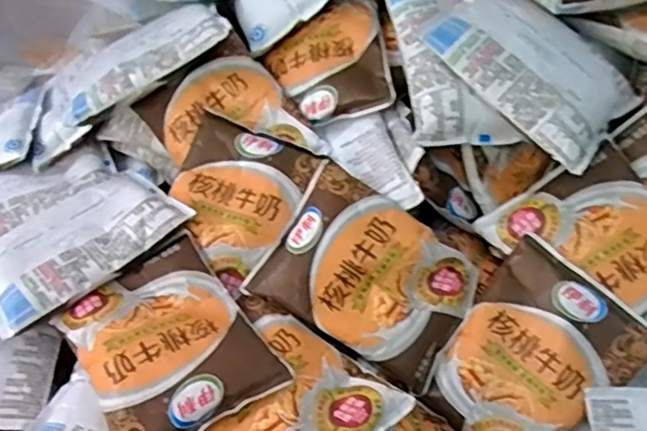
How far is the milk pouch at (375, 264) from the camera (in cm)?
39.0
